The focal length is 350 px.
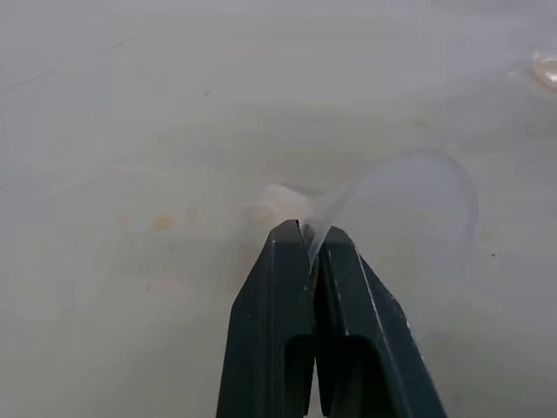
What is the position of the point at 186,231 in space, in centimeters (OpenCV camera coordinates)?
(-3.7, 0.8, 13.7)

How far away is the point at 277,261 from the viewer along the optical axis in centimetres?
7.0

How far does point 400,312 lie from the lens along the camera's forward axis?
64 mm

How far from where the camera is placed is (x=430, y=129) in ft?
0.594

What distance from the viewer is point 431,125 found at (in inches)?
7.27

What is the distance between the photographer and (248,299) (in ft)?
0.216

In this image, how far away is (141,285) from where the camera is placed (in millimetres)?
119

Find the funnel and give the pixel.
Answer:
(409, 205)

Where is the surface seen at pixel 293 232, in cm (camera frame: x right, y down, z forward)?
(0.3, 0.5, 8.0)

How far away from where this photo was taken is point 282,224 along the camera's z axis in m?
0.085

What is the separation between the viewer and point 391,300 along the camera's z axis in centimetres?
6.6
